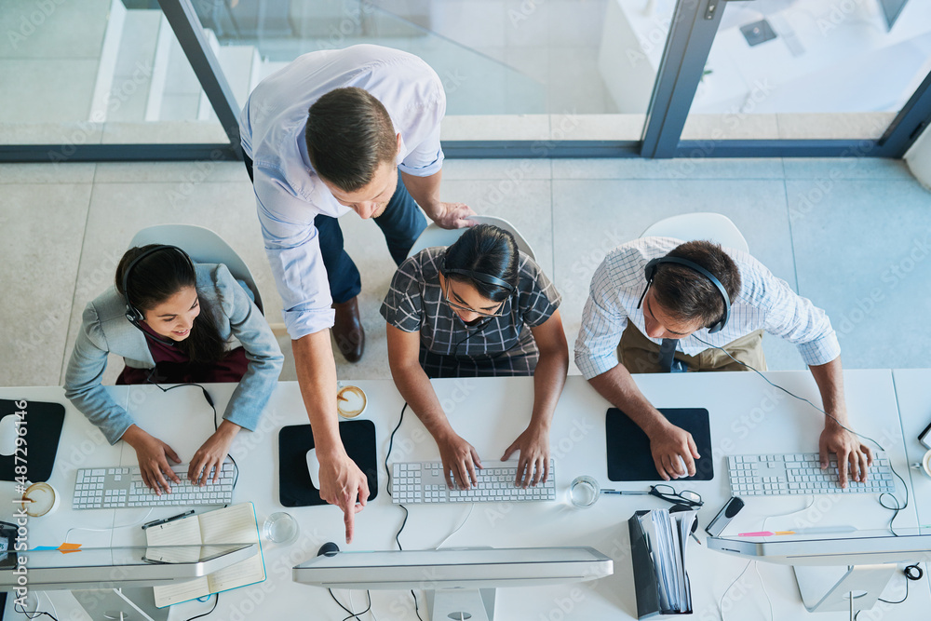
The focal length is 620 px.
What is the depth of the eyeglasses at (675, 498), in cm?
166.1
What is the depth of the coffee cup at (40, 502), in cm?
167.2
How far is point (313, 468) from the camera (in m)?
1.68
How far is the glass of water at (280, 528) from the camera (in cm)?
166.2
